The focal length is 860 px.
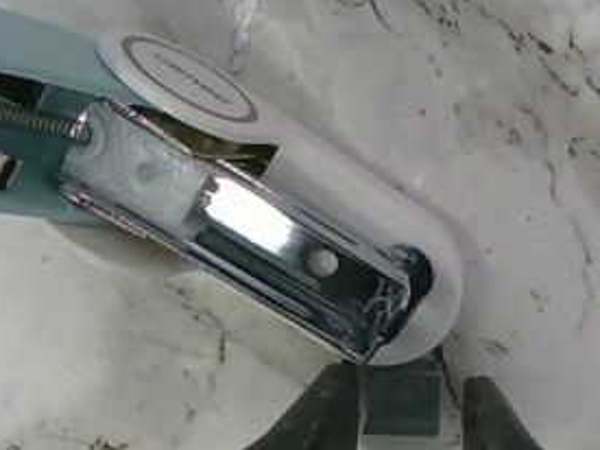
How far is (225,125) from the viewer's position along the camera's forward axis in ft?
0.41

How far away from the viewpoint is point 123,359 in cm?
16.1

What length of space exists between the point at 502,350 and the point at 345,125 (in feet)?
0.15

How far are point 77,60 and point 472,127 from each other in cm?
5.8

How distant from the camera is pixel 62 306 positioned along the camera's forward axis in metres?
0.16

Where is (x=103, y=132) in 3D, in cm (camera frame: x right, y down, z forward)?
(-2.7, -1.3, 12.6)

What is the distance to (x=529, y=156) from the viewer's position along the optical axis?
0.439 ft

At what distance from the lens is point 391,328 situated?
0.14m

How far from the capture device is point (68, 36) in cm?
12.3

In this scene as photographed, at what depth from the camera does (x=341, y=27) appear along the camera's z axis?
5.33 inches

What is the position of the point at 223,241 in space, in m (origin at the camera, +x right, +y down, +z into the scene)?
(-0.011, 0.003, 0.132)

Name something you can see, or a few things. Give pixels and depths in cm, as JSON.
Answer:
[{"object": "stapler", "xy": [160, 180], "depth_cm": 12.9}]

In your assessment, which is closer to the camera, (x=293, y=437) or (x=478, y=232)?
(x=293, y=437)

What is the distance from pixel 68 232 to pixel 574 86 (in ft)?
0.29

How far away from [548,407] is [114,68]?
8.9 centimetres

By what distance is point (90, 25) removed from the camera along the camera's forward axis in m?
0.14
